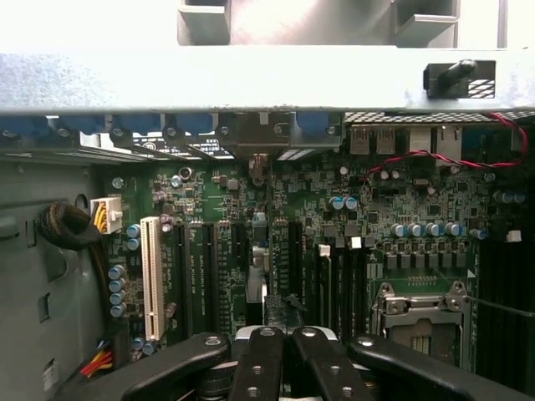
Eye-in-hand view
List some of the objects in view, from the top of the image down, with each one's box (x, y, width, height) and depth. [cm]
- green computer motherboard: [103, 129, 420, 240], 24.3 cm
- blue capacitor: [344, 196, 14, 15], 23.3 cm
- white power connector: [90, 197, 33, 37], 22.0 cm
- blue capacitor: [329, 197, 15, 14], 23.3 cm
- white PCI slot: [140, 216, 25, 125], 22.5 cm
- black PCIe slot: [288, 221, 15, 78], 23.6 cm
- black PCIe slot: [202, 223, 18, 109], 23.6 cm
- black PCIe slot: [231, 223, 18, 49], 23.5 cm
- blue capacitor: [126, 224, 14, 14], 23.1 cm
- black PCIe slot: [173, 225, 19, 115], 24.0 cm
- blue capacitor: [470, 229, 18, 12], 23.8 cm
- blue capacitor: [126, 238, 14, 13], 23.1 cm
- blue capacitor: [108, 265, 17, 15], 23.4 cm
- blue capacitor: [109, 278, 16, 14], 23.3 cm
- blue capacitor: [110, 291, 15, 14], 23.4 cm
- blue capacitor: [110, 303, 16, 14], 23.4 cm
- blue capacitor: [131, 338, 14, 13], 23.7 cm
- blue capacitor: [142, 341, 15, 15], 23.6 cm

